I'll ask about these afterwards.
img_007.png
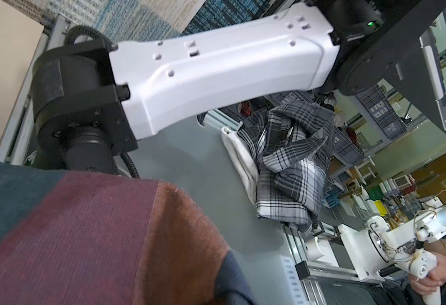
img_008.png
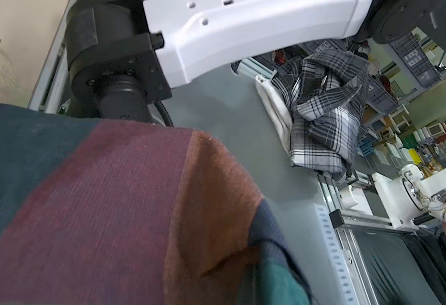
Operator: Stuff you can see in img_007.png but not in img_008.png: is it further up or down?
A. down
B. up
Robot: B
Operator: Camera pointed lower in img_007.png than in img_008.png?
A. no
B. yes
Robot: A
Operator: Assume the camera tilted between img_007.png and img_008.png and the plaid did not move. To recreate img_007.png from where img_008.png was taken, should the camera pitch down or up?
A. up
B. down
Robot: A
